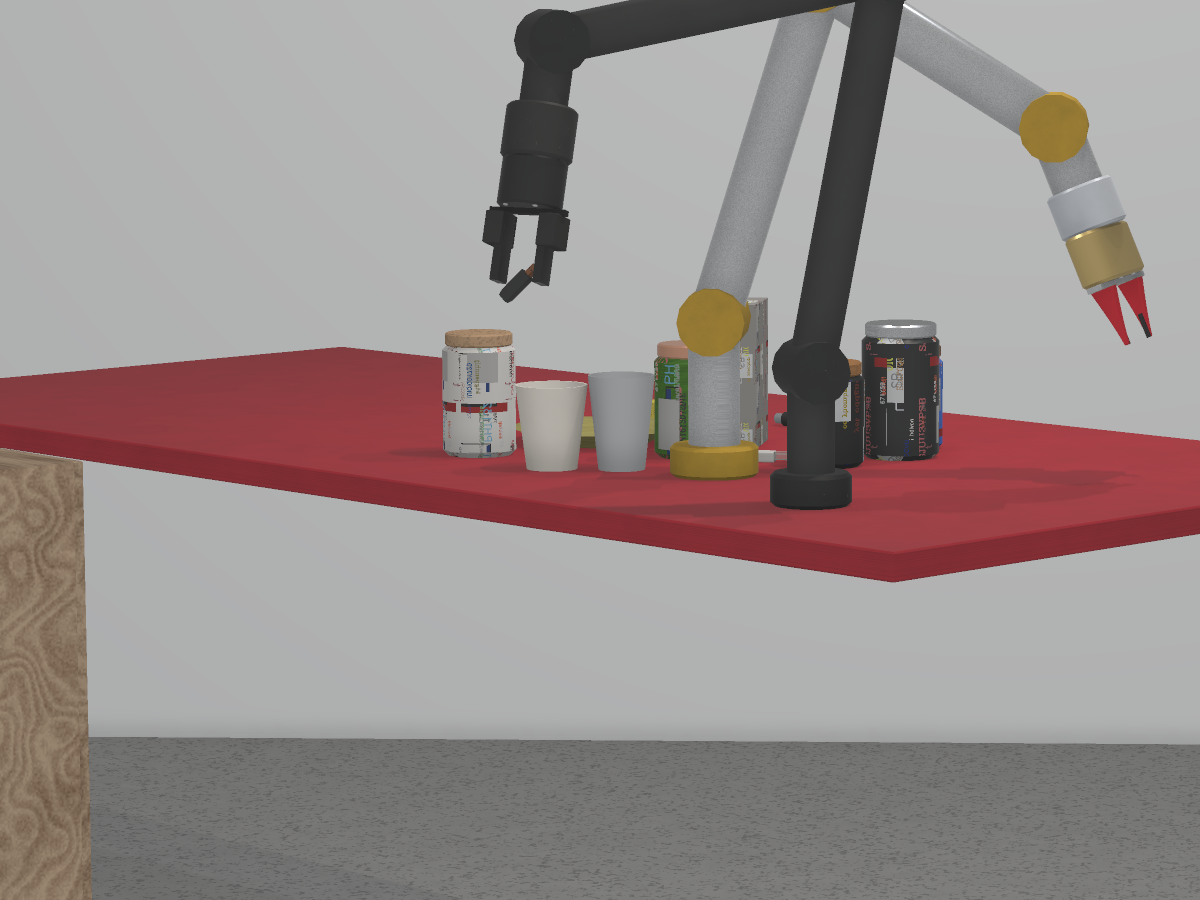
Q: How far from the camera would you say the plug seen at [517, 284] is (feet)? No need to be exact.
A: I'd say 14 feet.
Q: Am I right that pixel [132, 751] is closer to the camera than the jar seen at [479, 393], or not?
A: no
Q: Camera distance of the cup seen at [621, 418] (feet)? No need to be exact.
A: Around 15 feet.
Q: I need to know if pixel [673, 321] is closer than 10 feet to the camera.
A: no
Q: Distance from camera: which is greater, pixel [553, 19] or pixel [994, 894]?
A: Pixel [994, 894] lies farther out.
